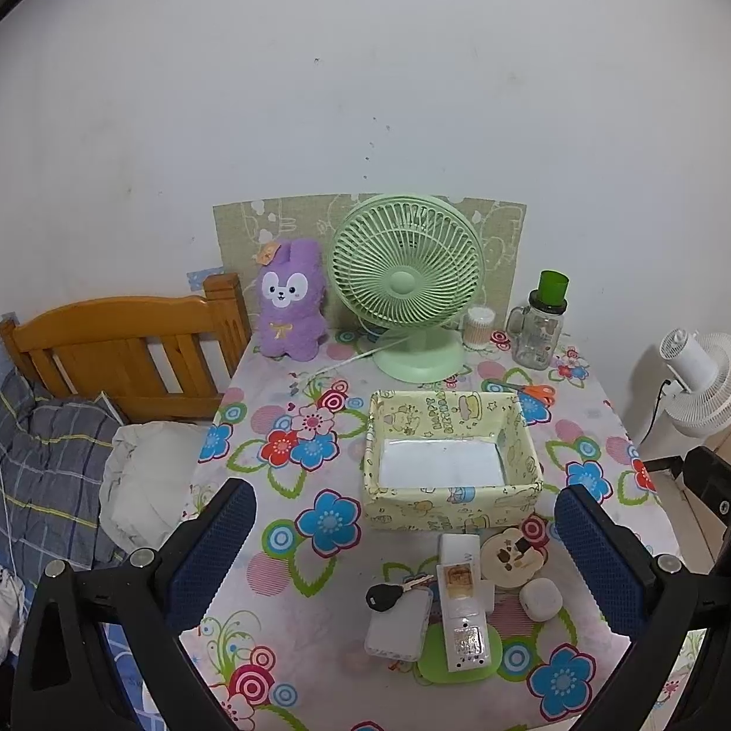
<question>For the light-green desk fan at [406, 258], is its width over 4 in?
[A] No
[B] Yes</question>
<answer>B</answer>
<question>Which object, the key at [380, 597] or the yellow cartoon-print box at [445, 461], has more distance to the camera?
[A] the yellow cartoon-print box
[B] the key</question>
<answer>A</answer>
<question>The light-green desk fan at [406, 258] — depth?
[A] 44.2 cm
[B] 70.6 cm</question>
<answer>A</answer>
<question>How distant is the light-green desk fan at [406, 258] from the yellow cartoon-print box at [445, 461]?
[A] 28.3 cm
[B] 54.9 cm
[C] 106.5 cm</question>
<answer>A</answer>
